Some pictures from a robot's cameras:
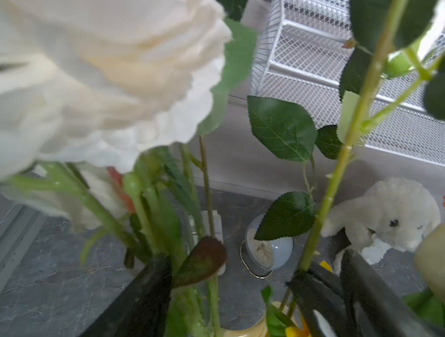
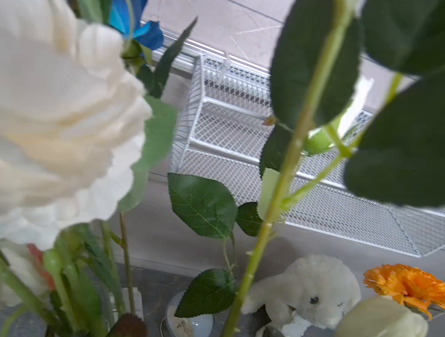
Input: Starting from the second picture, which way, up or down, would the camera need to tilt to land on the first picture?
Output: down
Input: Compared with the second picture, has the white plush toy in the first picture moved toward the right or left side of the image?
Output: right
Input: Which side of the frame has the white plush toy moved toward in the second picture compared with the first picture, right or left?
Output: left
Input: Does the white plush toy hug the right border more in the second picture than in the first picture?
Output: no
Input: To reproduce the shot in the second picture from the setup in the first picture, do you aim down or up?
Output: up
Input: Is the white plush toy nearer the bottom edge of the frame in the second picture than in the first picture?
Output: yes
